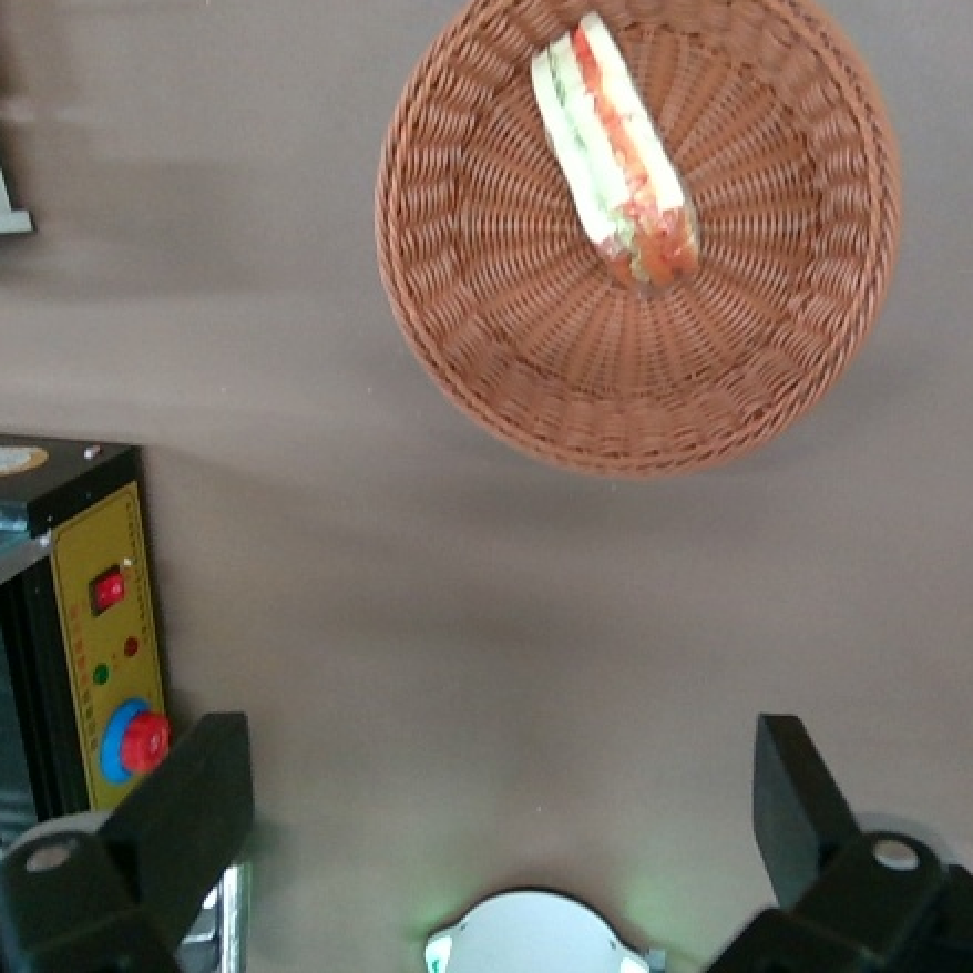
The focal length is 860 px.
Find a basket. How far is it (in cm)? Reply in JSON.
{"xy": [524, 309], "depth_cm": 54.3}
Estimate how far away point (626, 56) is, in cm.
49.3
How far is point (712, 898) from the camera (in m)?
0.687
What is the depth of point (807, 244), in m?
0.516
